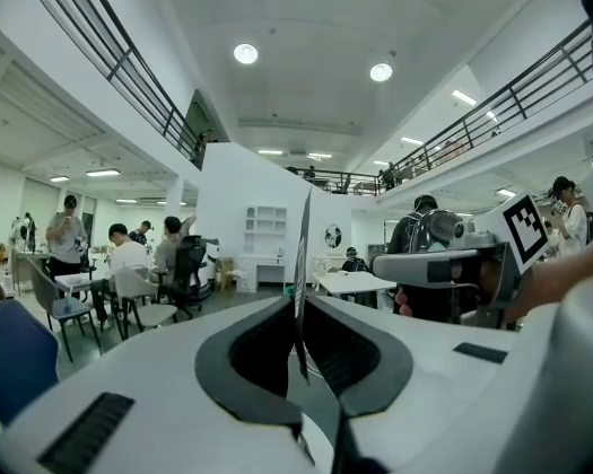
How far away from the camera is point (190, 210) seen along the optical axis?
706.0cm

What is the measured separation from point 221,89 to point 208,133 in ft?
5.81

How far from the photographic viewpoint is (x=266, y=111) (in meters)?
6.21

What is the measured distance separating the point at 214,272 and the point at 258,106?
6704 mm

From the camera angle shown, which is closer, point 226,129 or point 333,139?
point 226,129

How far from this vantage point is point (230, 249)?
441.2cm

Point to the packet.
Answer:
(301, 249)

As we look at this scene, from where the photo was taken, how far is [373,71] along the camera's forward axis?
309.5 centimetres

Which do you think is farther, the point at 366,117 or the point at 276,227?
the point at 366,117

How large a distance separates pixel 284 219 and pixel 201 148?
357.6 centimetres

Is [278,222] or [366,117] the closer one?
[278,222]

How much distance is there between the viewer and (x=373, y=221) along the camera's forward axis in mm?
7437

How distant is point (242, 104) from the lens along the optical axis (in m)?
5.71

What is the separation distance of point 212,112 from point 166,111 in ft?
9.65

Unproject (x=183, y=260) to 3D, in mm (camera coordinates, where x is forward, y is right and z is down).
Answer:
(2238, -1630, 371)

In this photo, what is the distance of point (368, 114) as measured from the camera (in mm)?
5970

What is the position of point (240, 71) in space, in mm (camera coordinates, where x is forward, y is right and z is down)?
(4018, -1947, -5489)

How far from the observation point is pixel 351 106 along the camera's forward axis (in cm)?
564.9
